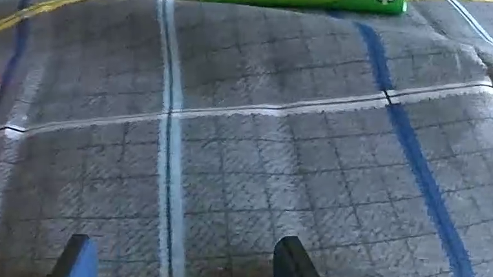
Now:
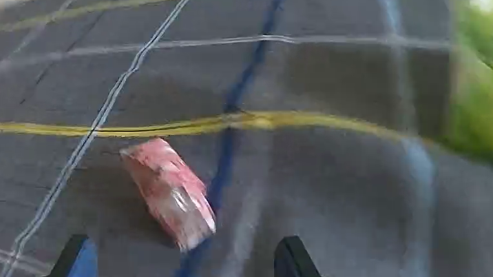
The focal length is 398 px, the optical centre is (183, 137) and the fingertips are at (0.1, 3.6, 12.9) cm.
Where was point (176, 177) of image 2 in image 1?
out of view
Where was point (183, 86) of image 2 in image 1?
out of view
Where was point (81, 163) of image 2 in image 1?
out of view
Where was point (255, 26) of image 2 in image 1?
out of view
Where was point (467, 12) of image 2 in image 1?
out of view
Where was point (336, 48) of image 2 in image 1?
out of view
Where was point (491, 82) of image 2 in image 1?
out of view
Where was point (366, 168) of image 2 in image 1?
[125, 18]
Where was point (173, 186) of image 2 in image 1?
out of view
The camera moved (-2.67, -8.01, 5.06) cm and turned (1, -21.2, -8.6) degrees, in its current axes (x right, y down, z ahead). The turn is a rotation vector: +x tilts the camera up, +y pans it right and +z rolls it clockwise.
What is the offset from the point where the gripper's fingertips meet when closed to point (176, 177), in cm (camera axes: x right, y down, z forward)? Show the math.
Same point in image 1: out of view, so can't triangulate
Estimated depth ≈ 18.5 cm
Right of the camera = (x − centre x) × depth / focal length = (176 − 183) × 18.5 / 398 = -0.3 cm
Down from the camera = (y − centre y) × depth / focal length = (177 − 137) × 18.5 / 398 = 1.9 cm
Offset = (right, down, depth) − fingertips = (-0.3, 1.9, 18.5) − (0.1, 3.6, 12.9) = (-0.4, -1.7, 5.6) cm
Between the fingers? no
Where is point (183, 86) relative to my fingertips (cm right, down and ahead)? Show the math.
Same point in image 1: out of view, so can't triangulate
Estimated depth ≈ 28.8 cm
Right of the camera = (x − centre x) × depth / focal length = (183 − 183) × 28.8 / 398 = 0.0 cm
Down from the camera = (y − centre y) × depth / focal length = (86 − 137) × 28.8 / 398 = -3.7 cm
Offset = (right, down, depth) − fingertips = (0.0, -3.7, 28.8) − (0.1, 3.6, 12.9) = (-0.1, -7.3, 15.9) cm
Between the fingers? no
